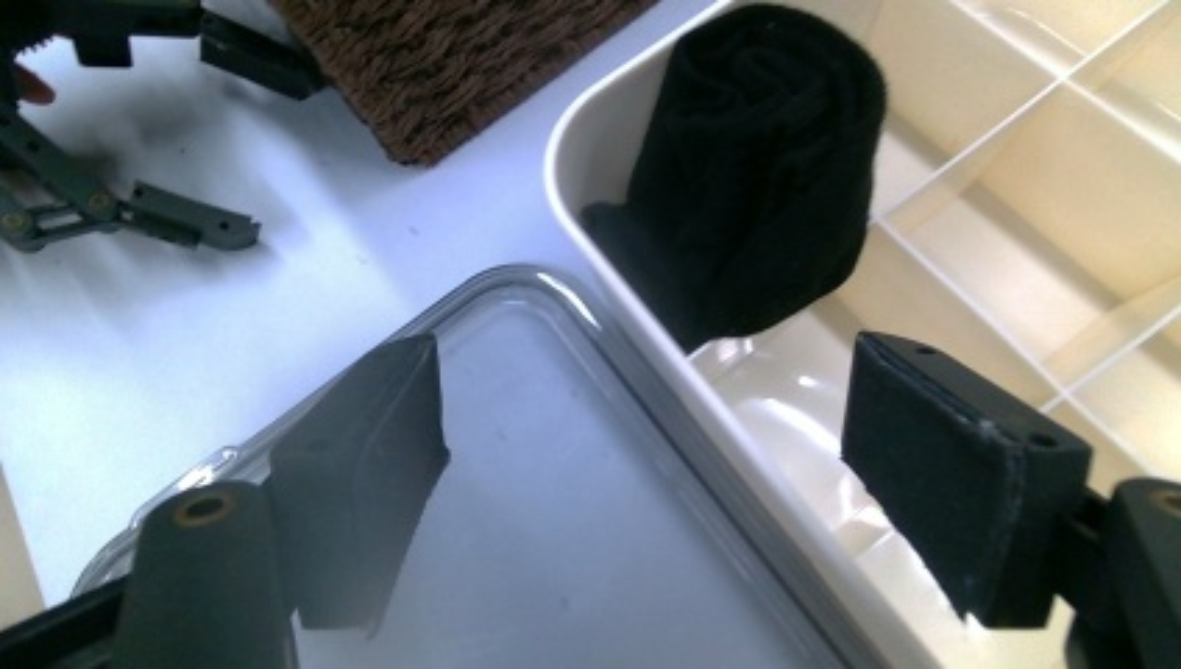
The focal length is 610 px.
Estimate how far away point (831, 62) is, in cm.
13.8
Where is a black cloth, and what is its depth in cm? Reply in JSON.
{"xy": [731, 238], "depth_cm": 13.7}
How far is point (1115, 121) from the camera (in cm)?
15.1
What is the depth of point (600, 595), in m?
0.180
